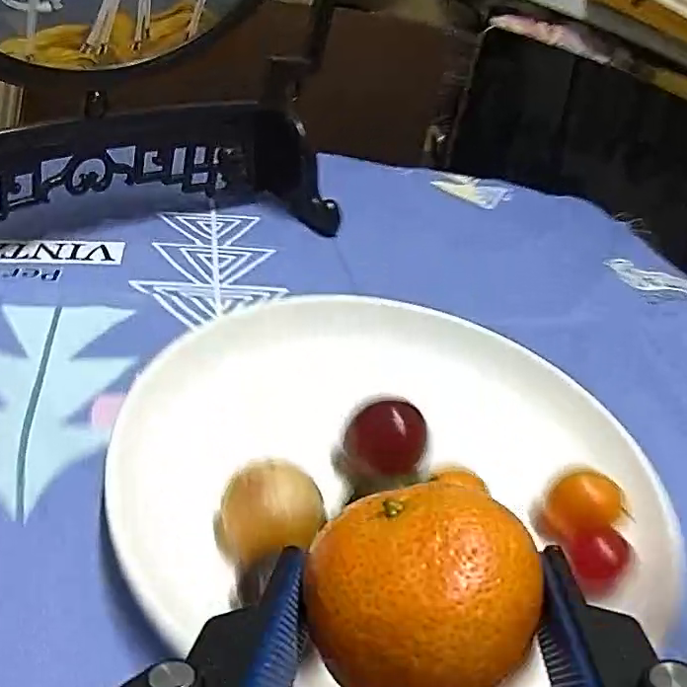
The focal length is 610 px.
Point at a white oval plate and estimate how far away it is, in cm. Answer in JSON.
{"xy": [271, 356], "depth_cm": 31.2}
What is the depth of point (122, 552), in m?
0.184
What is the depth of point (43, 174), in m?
0.337
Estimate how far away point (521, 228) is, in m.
0.623
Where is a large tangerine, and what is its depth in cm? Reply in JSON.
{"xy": [424, 595], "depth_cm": 9.7}
